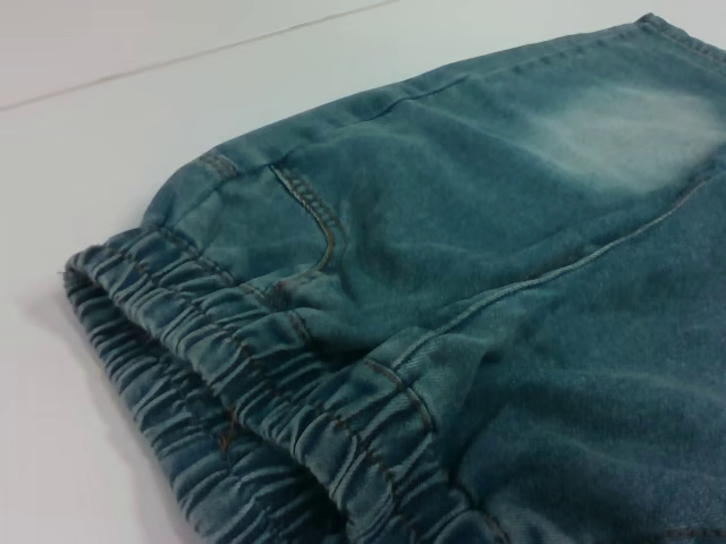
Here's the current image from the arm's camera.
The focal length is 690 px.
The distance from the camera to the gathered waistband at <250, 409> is 9.1 in.
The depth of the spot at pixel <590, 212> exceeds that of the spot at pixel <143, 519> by 5.4 in.
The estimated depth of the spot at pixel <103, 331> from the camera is 10.4 in.
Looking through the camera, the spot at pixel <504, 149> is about 15.3 in away.
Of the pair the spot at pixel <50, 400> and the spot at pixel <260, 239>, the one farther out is the spot at pixel <260, 239>.
